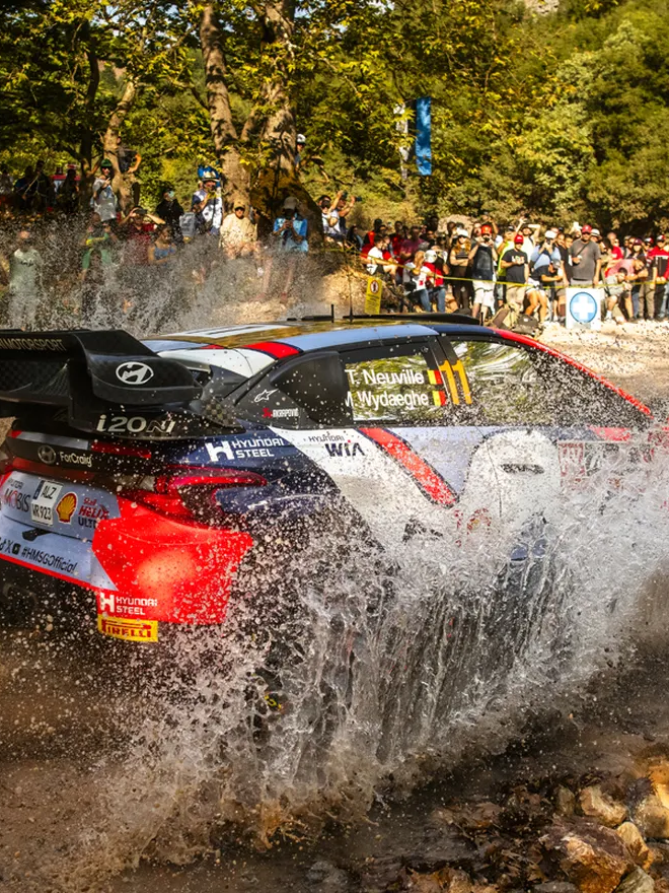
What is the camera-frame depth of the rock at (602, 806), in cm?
425.4
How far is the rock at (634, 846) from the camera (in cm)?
408.6
